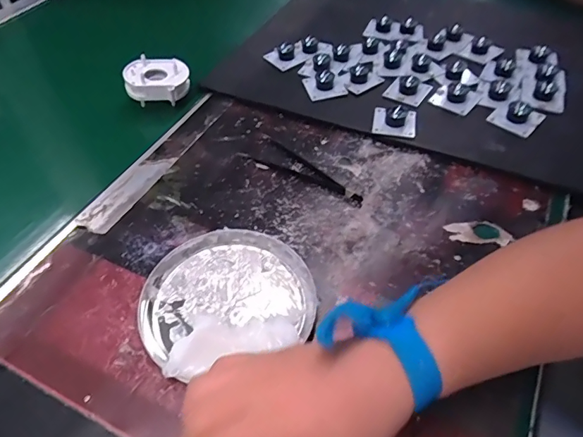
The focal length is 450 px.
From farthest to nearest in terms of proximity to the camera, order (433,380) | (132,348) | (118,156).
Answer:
(118,156)
(132,348)
(433,380)

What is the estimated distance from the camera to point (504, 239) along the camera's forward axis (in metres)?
0.381

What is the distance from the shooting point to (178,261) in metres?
0.367

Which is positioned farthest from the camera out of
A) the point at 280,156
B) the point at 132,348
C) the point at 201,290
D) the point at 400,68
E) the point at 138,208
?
the point at 400,68

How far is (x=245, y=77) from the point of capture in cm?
54.9

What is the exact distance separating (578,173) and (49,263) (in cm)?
84.8

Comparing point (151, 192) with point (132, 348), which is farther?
point (151, 192)

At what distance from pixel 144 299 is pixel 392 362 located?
0.653 feet

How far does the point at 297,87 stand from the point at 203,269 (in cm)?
26.8

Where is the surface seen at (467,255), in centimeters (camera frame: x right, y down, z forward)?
(14.3, 3.0, 37.0)

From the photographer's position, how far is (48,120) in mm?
889

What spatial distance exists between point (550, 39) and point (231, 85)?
0.578 meters

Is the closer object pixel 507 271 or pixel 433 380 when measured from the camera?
pixel 433 380

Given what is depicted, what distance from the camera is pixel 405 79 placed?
50.2 centimetres

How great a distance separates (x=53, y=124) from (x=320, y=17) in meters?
0.590

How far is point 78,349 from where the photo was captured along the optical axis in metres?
0.317

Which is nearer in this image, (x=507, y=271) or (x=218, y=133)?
(x=507, y=271)

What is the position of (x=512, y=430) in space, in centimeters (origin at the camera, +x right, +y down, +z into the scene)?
(13.8, 13.2, 28.4)

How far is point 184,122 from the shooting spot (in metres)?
0.492

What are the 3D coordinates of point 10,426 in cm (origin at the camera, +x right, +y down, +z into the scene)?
(-18.2, 13.4, 28.5)

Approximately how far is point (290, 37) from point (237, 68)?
0.122 m

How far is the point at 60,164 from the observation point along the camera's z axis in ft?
3.110

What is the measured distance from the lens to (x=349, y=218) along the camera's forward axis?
15.74 inches
